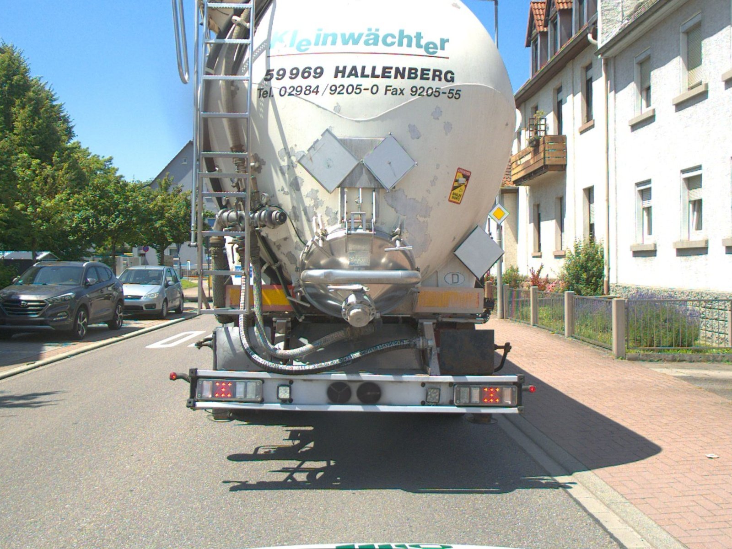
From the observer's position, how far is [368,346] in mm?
5685

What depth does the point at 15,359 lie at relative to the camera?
12821 millimetres

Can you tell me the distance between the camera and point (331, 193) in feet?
17.0

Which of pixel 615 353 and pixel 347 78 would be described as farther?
pixel 615 353

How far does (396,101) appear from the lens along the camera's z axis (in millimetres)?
5146

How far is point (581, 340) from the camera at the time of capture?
13.7 metres

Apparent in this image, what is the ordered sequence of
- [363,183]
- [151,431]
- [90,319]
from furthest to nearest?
[90,319] → [151,431] → [363,183]

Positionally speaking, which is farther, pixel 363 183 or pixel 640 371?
pixel 640 371

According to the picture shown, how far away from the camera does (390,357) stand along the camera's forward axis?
5.72m

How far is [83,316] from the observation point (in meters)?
16.1

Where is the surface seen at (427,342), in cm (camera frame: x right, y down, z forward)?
(45, 47, 535)

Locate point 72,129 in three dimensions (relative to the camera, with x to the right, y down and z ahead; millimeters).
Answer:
(-19358, -9131, 48325)

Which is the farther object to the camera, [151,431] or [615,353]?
[615,353]

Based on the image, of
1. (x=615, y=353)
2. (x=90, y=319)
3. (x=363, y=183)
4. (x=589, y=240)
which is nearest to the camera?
(x=363, y=183)

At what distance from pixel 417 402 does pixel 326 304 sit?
1.02 meters

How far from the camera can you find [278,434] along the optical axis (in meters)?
5.17

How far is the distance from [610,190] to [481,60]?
1557 cm

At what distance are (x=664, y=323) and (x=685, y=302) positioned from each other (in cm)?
63

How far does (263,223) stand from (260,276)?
44 cm

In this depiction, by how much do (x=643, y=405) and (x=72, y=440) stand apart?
5791mm

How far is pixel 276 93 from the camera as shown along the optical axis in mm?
5206

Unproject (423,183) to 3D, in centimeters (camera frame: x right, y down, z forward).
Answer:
(41, -62, 530)

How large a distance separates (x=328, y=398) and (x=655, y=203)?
1408 cm
